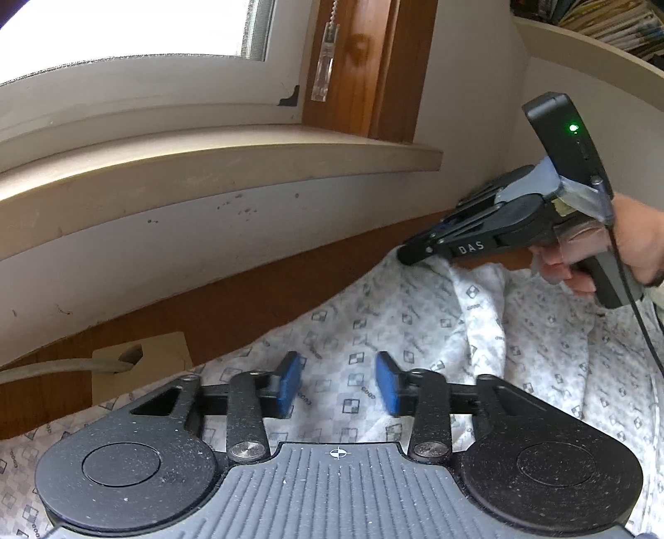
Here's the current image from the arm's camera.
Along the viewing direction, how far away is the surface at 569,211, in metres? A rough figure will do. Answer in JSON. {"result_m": 0.16}
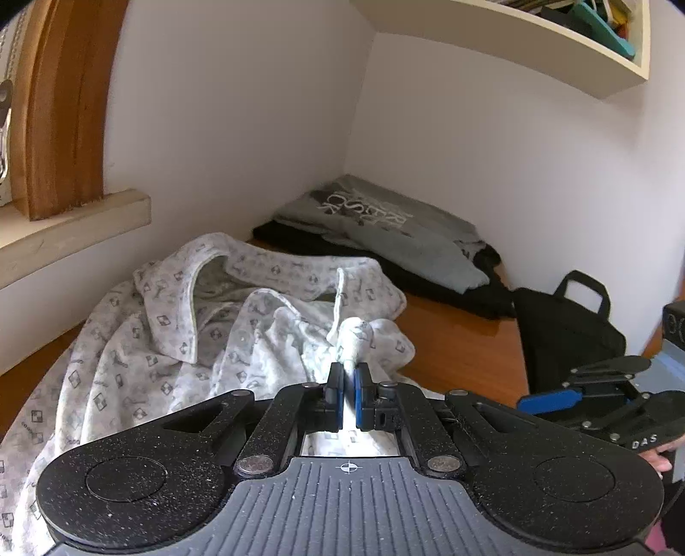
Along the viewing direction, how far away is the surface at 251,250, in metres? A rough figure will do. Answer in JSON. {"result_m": 0.31}
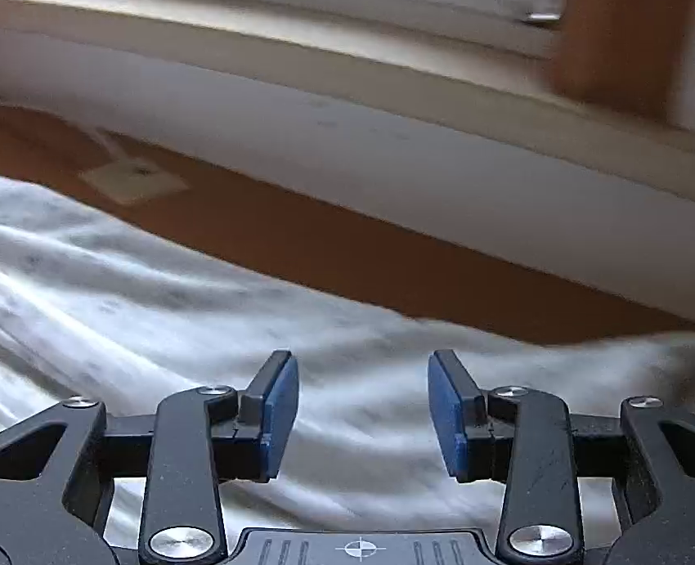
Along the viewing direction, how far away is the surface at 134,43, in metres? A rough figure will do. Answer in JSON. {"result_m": 0.39}
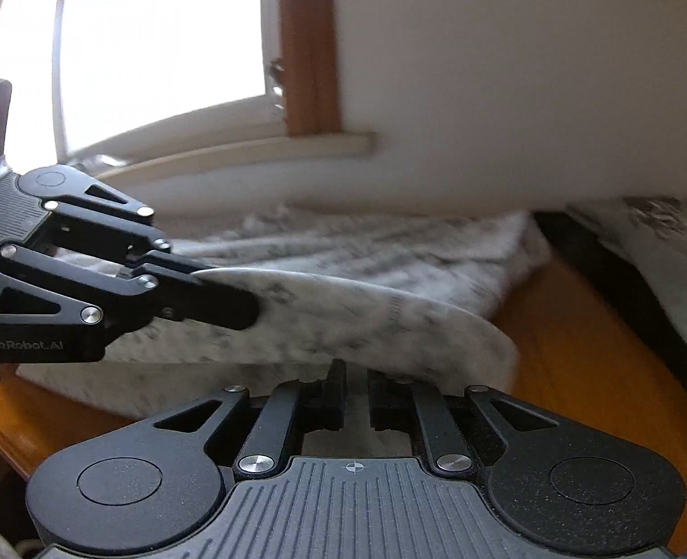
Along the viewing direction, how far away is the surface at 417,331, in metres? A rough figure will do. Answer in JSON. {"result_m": 0.11}
